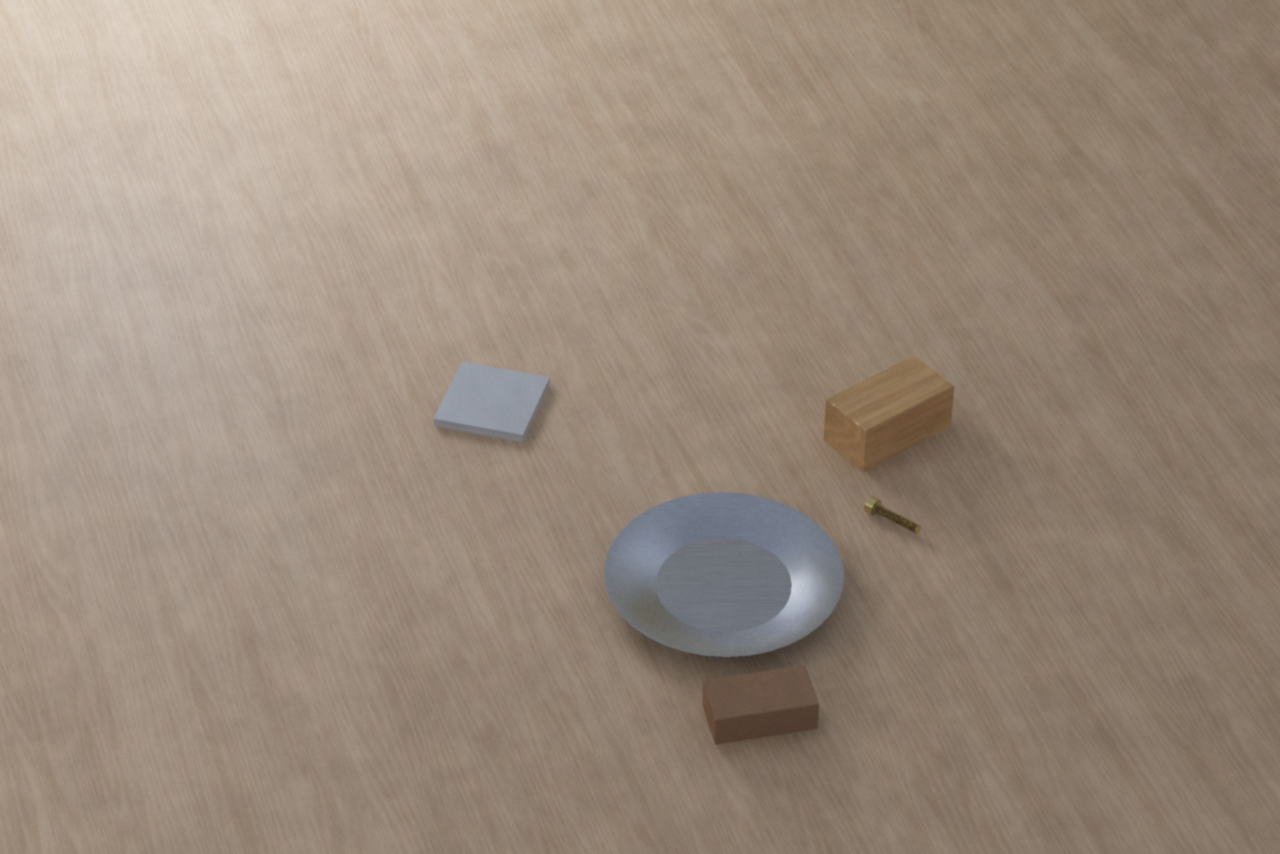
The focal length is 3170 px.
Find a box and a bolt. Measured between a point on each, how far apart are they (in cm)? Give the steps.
Box: at (760, 704), depth ≈ 245.9 cm
Bolt: at (891, 515), depth ≈ 265.2 cm
Offset in the image plane ≈ 18.3 cm
Depth offset = 265.2 − 245.9 = 19.3 cm
Distance = √(offset in the image plane² + depth offset²) = √(18.3² + 19.3²) = 26.6 cm
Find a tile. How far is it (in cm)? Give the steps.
Location: (492, 402)
Edges: (446, 393), (537, 410)
Size in the image = √((537 − 446)² + (410 − 393)²) = 93 px
Actual size ≈ 8.3 cm
Depth = focal length × actual size ÷ size in the image = 3170 × 8.3 ÷ 93 = 282.9 cm
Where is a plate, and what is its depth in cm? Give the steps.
Location: (724, 574)
Edges: (604, 574), (843, 574)
Size in the image = 843 − 604 = 239 px
Actual size ≈ 19.5 cm
Depth = focal length × actual size ÷ size in the image = 3170 × 19.5 ÷ 239 = 258.6 cm
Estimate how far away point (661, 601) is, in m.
2.582
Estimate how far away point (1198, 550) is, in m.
2.635
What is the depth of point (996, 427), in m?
2.753
